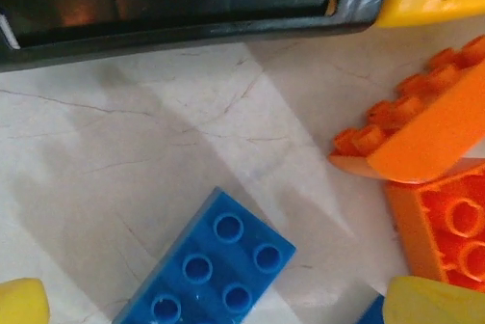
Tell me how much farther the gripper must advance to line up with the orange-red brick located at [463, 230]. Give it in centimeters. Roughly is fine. 4 cm forward.
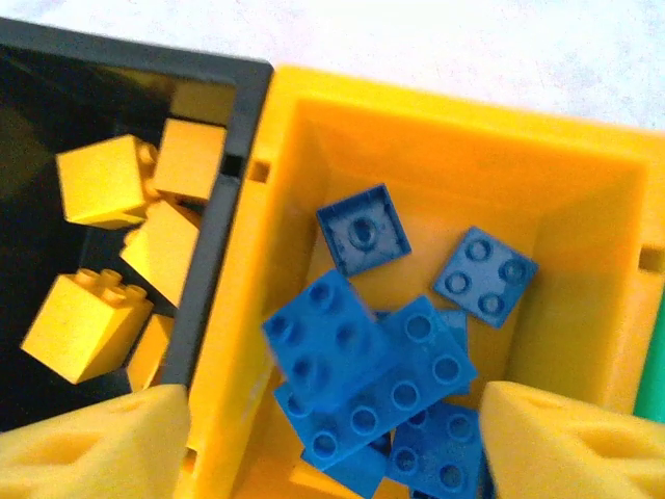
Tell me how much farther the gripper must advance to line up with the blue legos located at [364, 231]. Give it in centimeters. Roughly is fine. 9 cm forward.
